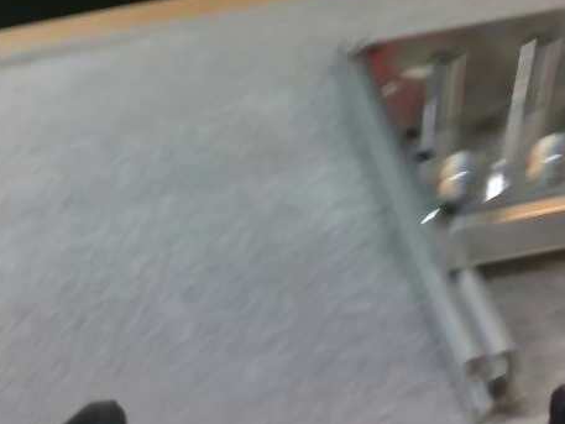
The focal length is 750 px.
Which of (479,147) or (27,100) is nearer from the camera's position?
(479,147)

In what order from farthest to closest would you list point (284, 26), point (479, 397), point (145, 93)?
1. point (284, 26)
2. point (145, 93)
3. point (479, 397)

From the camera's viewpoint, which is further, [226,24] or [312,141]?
[226,24]

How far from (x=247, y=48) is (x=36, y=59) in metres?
0.18

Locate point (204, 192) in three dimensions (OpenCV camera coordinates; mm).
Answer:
(-52, -13, 507)

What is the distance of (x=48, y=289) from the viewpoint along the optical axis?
0.46 m

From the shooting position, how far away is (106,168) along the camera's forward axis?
0.54m

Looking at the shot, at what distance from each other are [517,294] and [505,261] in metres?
0.03

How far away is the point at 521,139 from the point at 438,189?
2.55 inches

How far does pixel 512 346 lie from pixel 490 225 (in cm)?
6.2

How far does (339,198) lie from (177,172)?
11.7 centimetres

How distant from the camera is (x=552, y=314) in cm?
40.6

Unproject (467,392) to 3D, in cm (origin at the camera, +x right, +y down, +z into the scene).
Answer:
(8.9, 8.7, 36.1)

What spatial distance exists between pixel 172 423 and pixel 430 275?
154 millimetres

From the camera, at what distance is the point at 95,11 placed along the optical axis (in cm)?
73.4

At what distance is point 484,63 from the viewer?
49.6cm

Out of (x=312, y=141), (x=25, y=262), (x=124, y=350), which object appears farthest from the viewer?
(x=312, y=141)

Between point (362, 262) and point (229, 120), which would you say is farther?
point (229, 120)

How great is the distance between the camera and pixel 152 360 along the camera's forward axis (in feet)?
1.34

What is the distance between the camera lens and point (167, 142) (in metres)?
0.55

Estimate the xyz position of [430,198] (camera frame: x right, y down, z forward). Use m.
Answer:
(0.080, -0.007, 0.403)

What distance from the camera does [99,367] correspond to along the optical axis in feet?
1.34

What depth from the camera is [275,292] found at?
0.43 meters
